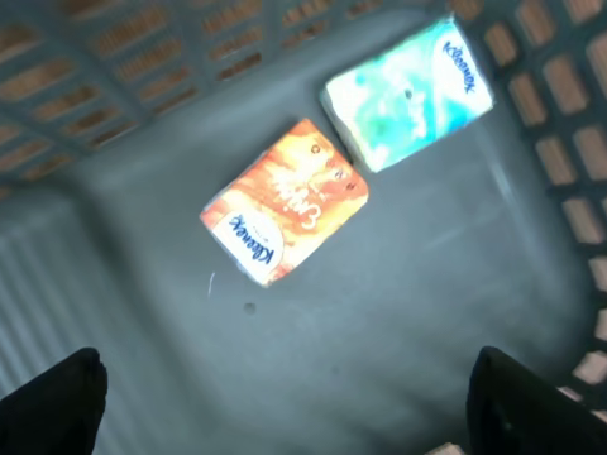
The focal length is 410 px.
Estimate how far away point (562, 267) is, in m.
0.23
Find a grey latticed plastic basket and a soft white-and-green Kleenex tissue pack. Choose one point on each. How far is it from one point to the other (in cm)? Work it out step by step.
Grey latticed plastic basket: pixel (13, 87), depth ≈ 13.3 cm
Soft white-and-green Kleenex tissue pack: pixel (409, 96), depth ≈ 20.3 cm
Difference in the image plane ≈ 15.5 cm
Depth difference = 20.3 - 13.3 = 7.0 cm
Total distance = sqrt(difference in the image plane^2 + depth difference^2) = sqrt(15.5^2 + 7.0^2) = 17.0 cm
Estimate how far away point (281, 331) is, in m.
0.24
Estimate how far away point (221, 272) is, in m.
0.24
